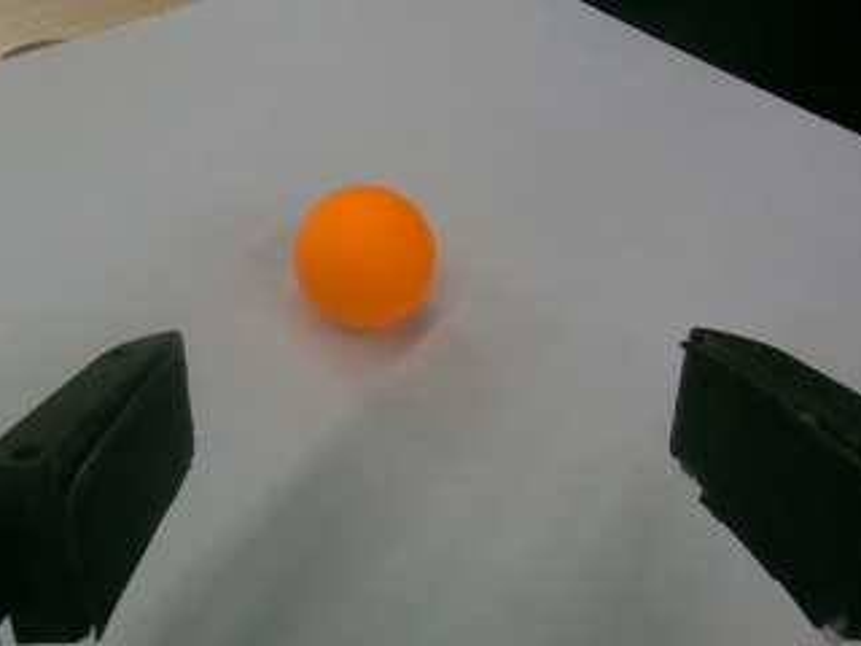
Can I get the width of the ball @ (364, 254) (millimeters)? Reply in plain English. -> To grasp the ball @ (364, 254), the gripper must open about 38mm.
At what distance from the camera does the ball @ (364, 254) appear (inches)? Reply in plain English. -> Along the camera's viewing axis, the ball @ (364, 254) is 5.9in out.
